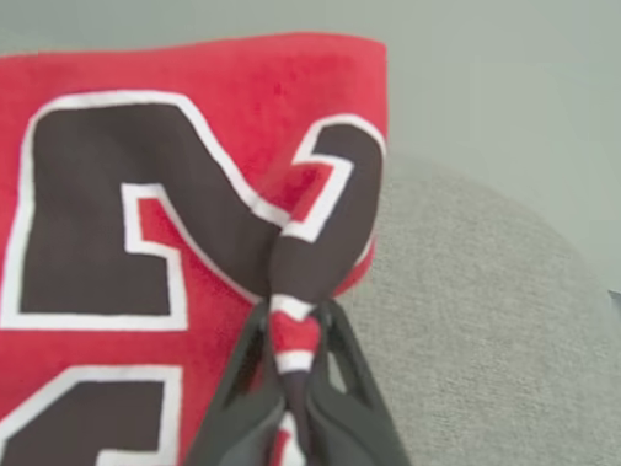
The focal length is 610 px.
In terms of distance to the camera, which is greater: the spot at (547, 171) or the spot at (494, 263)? spot at (547, 171)
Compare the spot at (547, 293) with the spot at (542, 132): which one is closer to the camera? spot at (547, 293)
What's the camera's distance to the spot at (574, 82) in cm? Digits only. 58.5
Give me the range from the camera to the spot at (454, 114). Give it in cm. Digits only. 60.4
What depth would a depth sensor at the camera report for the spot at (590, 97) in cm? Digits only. 60.0
